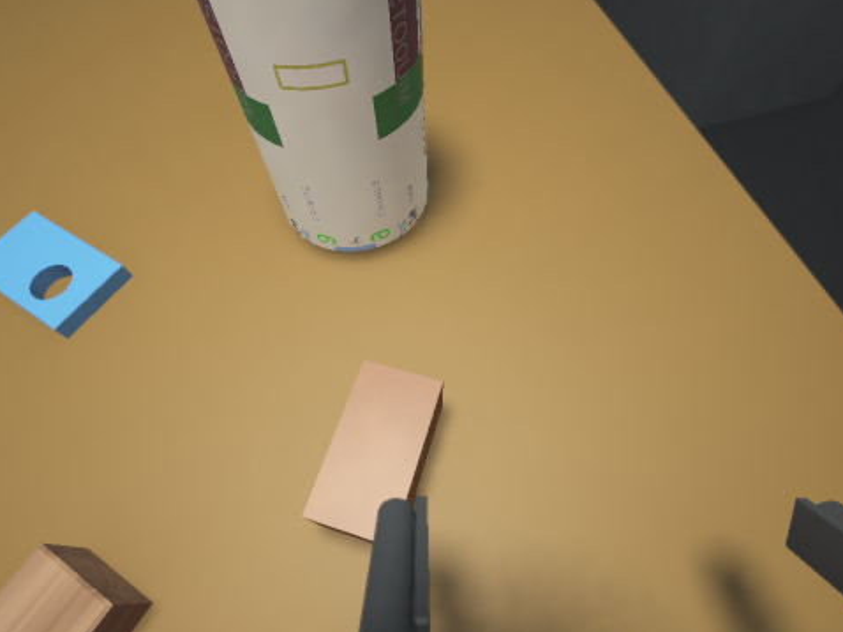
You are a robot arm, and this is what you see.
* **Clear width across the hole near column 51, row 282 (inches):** 0.7 inches
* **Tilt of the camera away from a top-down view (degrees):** 31°
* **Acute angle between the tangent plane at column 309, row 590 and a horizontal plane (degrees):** 0°
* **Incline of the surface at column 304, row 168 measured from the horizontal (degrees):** 90°
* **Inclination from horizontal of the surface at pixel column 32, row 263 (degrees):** 1°
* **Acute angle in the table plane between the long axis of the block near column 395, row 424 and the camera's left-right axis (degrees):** 73°
